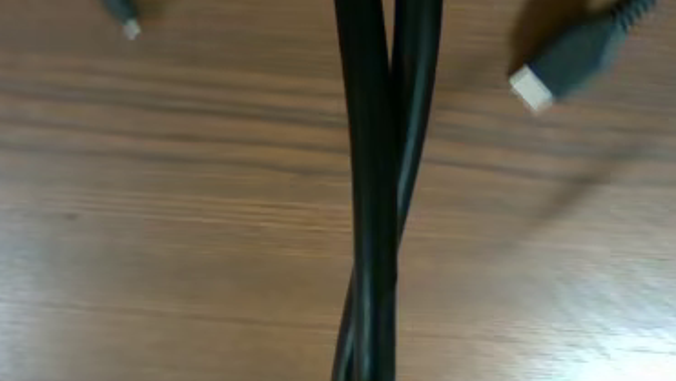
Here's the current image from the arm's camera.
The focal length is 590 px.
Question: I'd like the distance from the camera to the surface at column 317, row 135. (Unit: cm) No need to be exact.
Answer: 23

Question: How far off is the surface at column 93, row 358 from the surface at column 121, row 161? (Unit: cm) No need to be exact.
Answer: 9

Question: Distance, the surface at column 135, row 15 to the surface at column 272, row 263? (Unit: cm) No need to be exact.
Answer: 11

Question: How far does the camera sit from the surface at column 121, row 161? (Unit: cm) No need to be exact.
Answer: 24

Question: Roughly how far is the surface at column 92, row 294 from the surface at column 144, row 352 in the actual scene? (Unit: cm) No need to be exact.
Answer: 3

